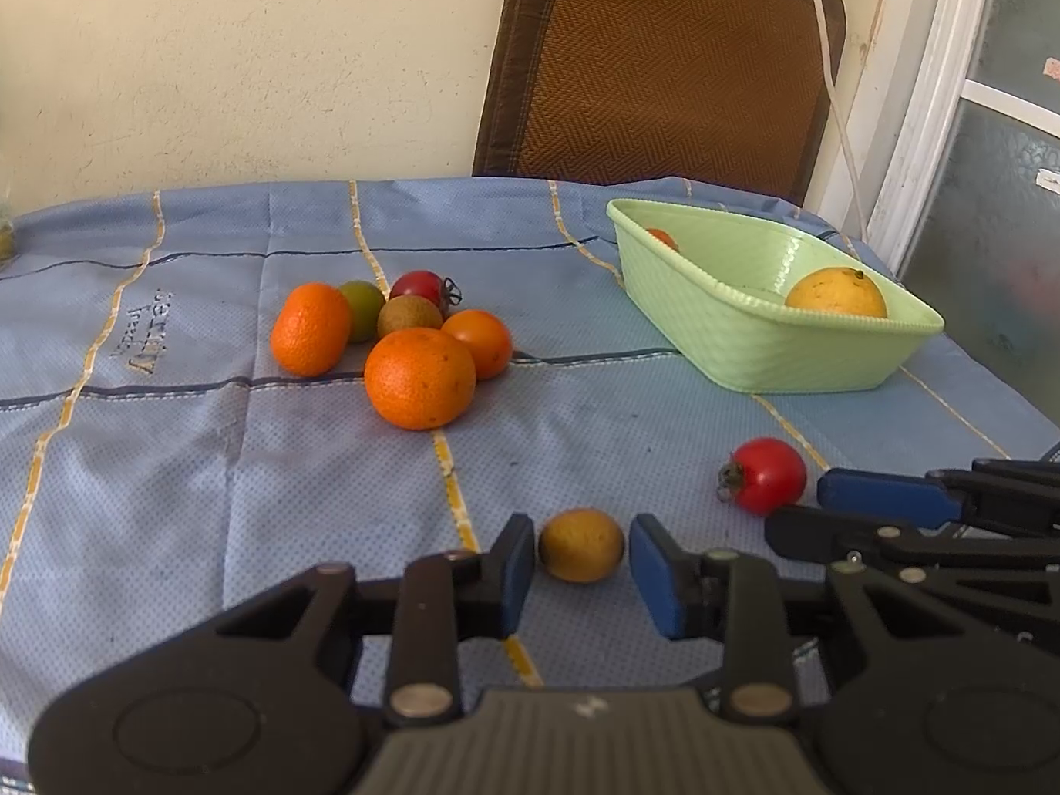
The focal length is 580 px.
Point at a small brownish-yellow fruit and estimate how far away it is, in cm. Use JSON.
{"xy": [583, 541], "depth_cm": 15.0}
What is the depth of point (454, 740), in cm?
5.2
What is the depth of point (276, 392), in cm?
20.0
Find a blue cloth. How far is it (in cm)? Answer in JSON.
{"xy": [197, 476], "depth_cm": 15.5}
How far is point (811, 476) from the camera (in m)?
0.228
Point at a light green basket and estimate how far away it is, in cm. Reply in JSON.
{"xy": [715, 298], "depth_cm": 24.2}
